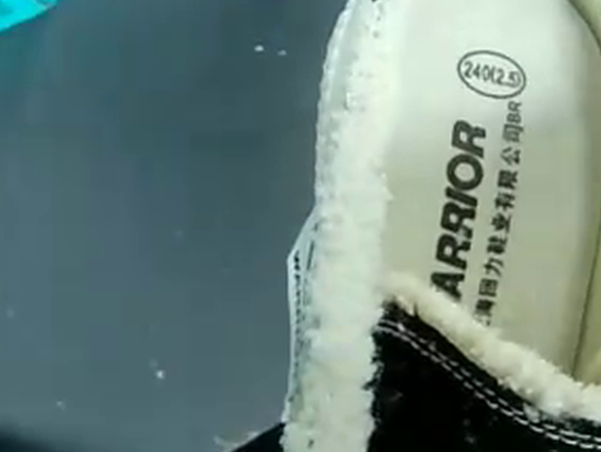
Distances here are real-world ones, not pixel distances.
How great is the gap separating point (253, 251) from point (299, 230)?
27mm

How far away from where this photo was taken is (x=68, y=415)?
9.53 inches

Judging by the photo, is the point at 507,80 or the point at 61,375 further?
the point at 61,375

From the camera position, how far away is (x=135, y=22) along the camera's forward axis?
0.249 m

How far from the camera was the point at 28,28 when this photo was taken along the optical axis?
25.7cm

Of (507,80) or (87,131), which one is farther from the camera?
(87,131)

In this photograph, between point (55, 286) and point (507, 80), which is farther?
point (55, 286)

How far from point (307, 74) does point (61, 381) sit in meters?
0.240

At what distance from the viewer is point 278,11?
24.2cm

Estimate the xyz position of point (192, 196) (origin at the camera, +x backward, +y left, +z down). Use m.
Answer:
(-0.241, 0.060, -0.017)

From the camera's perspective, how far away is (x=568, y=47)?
0.484 ft

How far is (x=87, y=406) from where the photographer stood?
24.1 cm

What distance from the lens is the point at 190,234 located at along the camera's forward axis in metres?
0.240

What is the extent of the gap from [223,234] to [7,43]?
228 mm

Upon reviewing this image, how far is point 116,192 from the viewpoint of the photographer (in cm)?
24.5

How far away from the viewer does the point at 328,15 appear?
24.0 cm

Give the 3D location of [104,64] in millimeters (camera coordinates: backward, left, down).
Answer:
(-250, 123, -105)

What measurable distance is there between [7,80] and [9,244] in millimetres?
118

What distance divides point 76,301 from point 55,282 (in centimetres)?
2.0

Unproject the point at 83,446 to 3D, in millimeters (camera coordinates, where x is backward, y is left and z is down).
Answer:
(-241, 144, 141)

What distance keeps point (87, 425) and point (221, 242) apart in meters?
0.150
